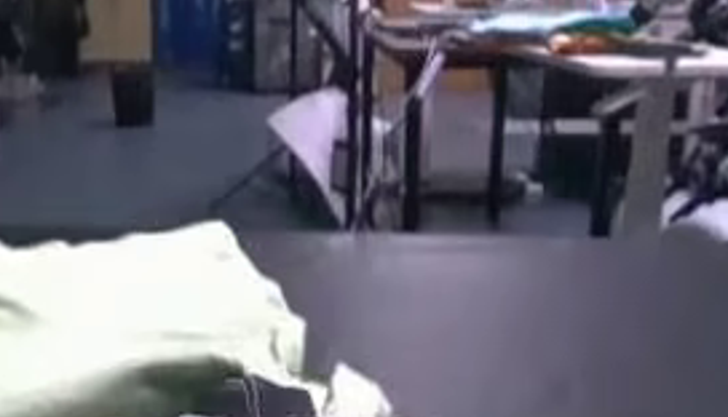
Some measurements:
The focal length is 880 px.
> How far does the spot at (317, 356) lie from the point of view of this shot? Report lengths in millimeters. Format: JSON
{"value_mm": 418}
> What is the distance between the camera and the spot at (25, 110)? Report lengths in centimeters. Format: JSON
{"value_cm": 543.7}
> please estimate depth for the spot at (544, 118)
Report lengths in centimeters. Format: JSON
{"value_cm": 399.2}
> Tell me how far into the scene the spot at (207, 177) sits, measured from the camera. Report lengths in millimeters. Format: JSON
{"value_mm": 3966}
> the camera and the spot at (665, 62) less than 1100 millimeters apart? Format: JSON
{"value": false}
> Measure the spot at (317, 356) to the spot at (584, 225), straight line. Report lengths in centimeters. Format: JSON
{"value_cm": 310.3}
